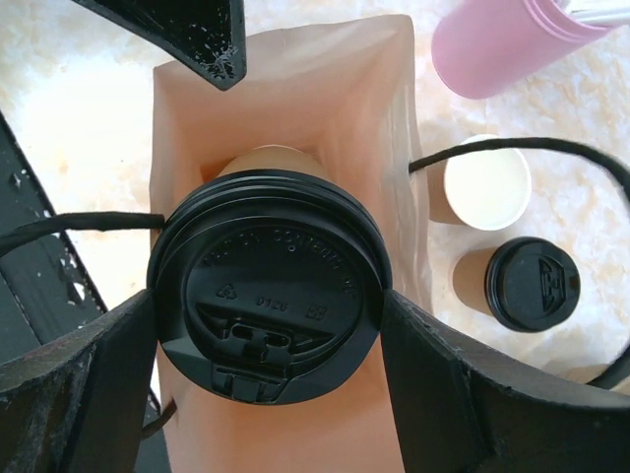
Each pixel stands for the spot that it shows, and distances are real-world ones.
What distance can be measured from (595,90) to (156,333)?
61.5 centimetres

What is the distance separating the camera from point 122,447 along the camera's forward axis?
4.00 inches

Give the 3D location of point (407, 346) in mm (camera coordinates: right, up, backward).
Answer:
(25, -30, -117)

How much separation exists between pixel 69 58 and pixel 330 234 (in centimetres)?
40.3

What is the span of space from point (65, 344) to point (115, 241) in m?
0.343

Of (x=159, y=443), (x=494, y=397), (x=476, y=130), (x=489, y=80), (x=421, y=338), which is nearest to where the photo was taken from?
(x=494, y=397)

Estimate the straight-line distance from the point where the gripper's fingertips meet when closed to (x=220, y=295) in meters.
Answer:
0.021

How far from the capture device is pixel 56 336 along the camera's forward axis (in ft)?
1.260

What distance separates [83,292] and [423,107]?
410mm

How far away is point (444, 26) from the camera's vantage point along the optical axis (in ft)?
1.568

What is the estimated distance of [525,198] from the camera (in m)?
0.413

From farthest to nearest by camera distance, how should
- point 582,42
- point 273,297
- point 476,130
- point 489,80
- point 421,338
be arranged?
point 476,130 > point 489,80 > point 582,42 > point 273,297 > point 421,338

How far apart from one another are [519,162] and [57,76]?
0.450 metres

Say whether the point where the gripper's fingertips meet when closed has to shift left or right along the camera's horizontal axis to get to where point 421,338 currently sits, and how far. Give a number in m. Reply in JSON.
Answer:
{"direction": "right", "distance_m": 0.041}

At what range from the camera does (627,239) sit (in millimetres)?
557

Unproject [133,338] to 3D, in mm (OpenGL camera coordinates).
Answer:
(-48, -27, -110)

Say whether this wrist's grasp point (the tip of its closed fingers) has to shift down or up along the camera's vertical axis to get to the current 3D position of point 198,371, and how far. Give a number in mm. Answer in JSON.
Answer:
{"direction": "down", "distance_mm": 26}

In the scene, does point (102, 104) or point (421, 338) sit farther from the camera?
point (102, 104)

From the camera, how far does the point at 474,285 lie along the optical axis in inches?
16.85

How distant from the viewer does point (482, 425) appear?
7.6cm

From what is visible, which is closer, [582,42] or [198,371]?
[198,371]

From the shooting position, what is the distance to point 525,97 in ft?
1.721

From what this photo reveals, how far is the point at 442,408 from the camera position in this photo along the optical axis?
0.306ft

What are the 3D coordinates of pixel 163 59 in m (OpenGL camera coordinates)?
(-0.153, 0.179, -0.420)

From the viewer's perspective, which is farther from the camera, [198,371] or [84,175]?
[84,175]

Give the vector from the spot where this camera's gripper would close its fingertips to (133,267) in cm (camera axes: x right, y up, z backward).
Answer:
(-16.4, -0.9, -25.8)

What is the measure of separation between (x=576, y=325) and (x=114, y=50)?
60.4cm
